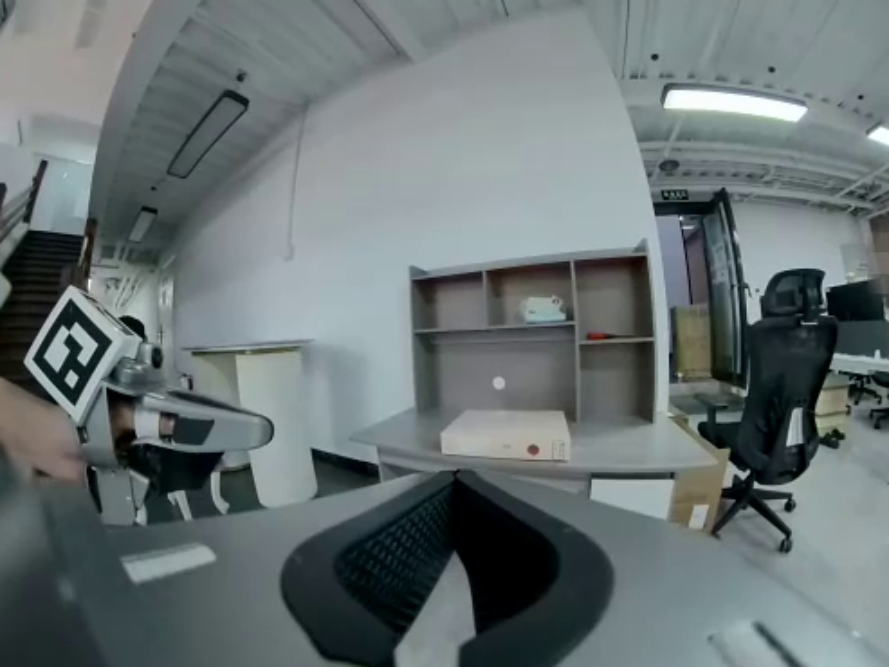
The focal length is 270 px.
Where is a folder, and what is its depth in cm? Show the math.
Location: (505, 435)
Opposite edges: (440, 432), (570, 437)
Apparent size = sqrt((570 - 440)^2 + (437 - 432)^2) = 130 px
Real size: about 32.3 cm
Depth = focal length * real size / apparent size = 270 * 32.3 / 130 = 67.1 cm
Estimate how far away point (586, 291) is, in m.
0.944
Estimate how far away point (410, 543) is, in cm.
7.2
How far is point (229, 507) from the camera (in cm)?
91.8
